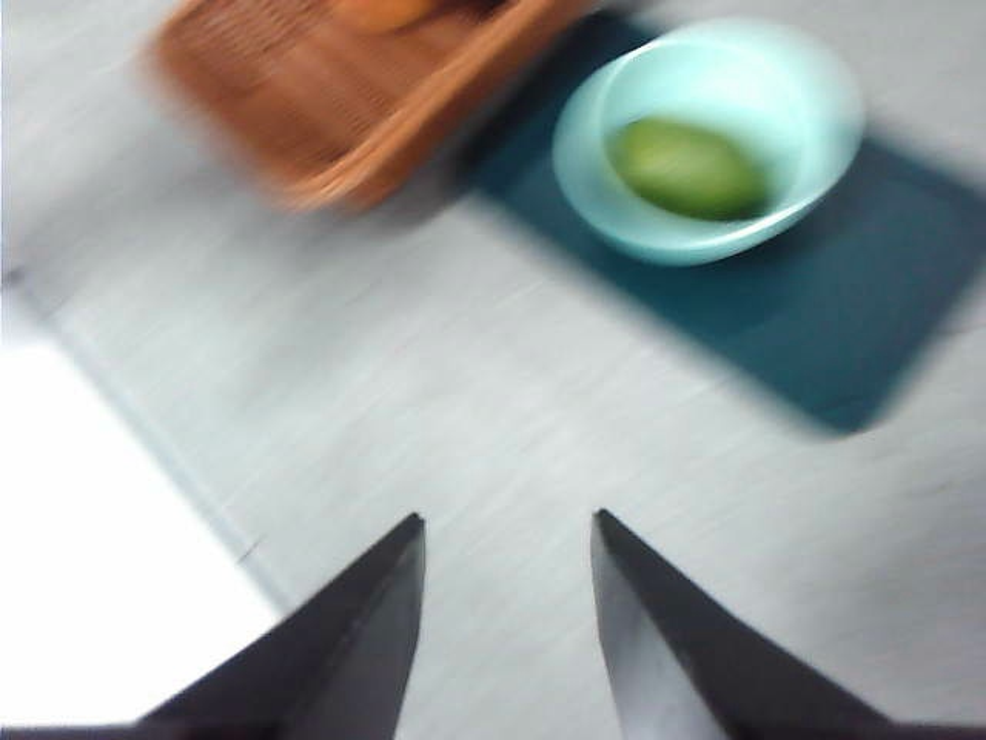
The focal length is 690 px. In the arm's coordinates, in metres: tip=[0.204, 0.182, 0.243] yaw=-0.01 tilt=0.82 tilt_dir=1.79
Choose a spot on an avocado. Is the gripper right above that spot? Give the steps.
Avocado: at (687, 167)
Where the gripper would land: (618, 624)
Offset right in the image ≈ 0.050 m
Offset up in the image ≈ 0.202 m
Image right, in the arm's axes = (cos(yaw), sin(yaw)) = (cos(-0.01), sin(-0.01)) = (1.000, -0.010)
Image up, in the arm's axes = (-sin(yaw), cos(yaw)) = (0.010, 1.000)
Move = offset right * image right + offset up * image up = 0.050 * (1.000, -0.010) + 0.202 * (0.010, 1.000) = (0.052, 0.202) m
Goal = tip + move = (0.204, 0.182) + (0.052, 0.202) = (0.256, 0.384) m
Distance to move = sqrt(0.052^2 + 0.202^2) = 0.209 m
Lined up (within 0.02 m)? 0.209 >= 0.02, so no
